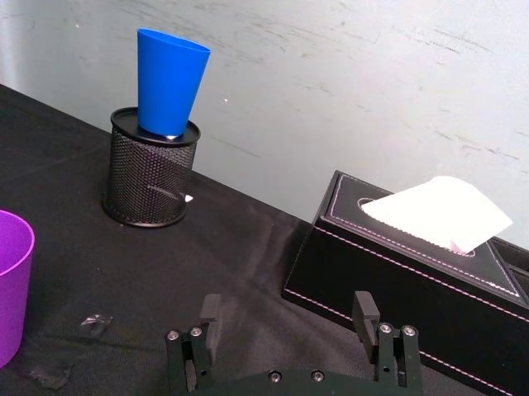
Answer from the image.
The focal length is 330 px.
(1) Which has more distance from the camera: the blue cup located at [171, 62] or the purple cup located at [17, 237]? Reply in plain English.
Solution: The more distant is the blue cup.
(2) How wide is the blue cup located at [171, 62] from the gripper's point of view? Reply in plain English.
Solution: My estimate is 0.050 m.
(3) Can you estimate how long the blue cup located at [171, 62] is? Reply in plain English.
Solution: About 0.093 m, I think.
